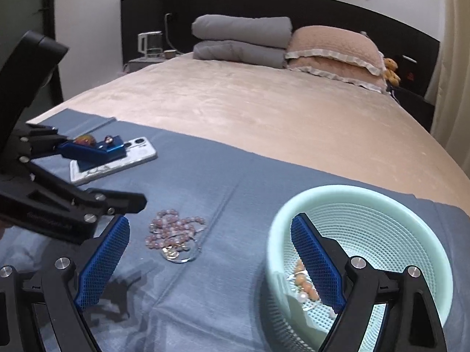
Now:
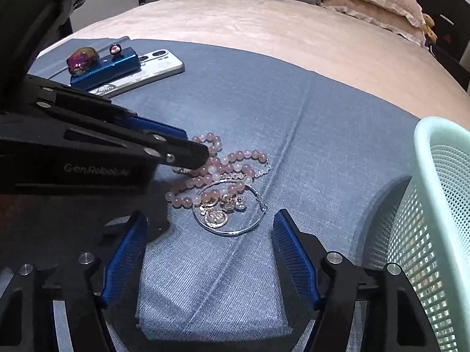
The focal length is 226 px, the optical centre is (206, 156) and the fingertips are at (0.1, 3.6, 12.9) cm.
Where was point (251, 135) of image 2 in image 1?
[197, 207]
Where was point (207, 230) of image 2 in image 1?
[166, 260]
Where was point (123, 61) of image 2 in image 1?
[115, 149]
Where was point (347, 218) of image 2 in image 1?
[256, 256]
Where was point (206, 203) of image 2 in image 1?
[167, 246]
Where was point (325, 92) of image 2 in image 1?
[258, 169]
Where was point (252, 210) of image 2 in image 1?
[193, 250]
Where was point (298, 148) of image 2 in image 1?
[226, 214]
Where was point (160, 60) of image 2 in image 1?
[140, 148]
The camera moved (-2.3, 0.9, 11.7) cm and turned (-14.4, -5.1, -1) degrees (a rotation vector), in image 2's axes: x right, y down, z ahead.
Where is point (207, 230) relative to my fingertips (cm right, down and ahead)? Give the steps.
Match in image 1: (166, 260)
Lens distortion: too large to triangulate
Depth ~ 12.6 cm
Right of the camera ~ 0.0 cm
Down from the camera ~ 4.3 cm
Offset = (right, down, depth) - fingertips = (0.0, 4.3, 12.6) - (0.1, 3.6, 12.9) = (-0.1, 0.7, -0.3) cm
Between the fingers? yes
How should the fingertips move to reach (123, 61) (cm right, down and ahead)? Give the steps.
Match in image 1: (115, 149)
Lens distortion: too large to triangulate
Depth ~ 24.0 cm
Right of the camera ~ -10.0 cm
Down from the camera ~ -11.4 cm
Offset = (right, down, depth) - fingertips = (-10.0, -11.4, 24.0) - (0.1, 3.6, 12.9) = (-10.1, -15.0, 11.1) cm
Between the fingers? no
